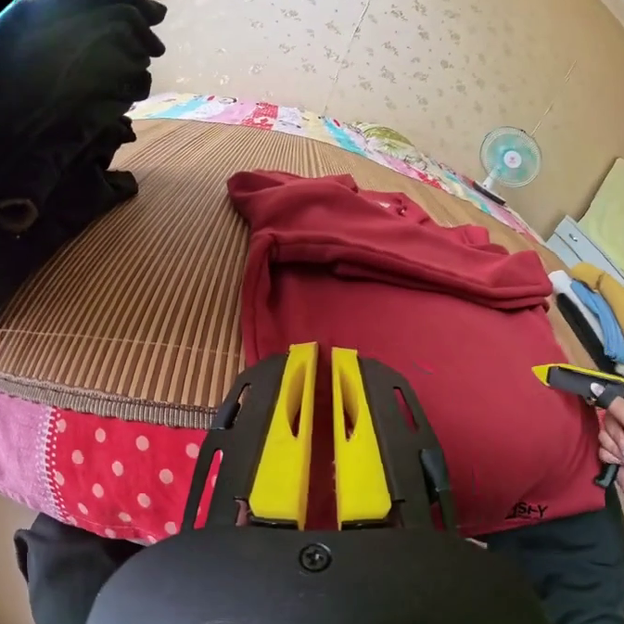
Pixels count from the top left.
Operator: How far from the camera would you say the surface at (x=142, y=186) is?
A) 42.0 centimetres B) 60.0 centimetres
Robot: A
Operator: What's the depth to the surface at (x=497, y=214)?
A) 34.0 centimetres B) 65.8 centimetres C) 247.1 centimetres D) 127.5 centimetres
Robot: D
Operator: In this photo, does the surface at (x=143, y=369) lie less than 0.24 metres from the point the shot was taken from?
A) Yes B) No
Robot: A
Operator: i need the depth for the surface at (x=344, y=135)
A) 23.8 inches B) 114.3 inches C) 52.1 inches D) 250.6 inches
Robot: C
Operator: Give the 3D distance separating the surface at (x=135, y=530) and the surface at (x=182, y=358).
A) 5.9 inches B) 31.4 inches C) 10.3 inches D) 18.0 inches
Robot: A
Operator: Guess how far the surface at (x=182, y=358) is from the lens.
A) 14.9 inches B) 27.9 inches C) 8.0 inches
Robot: C
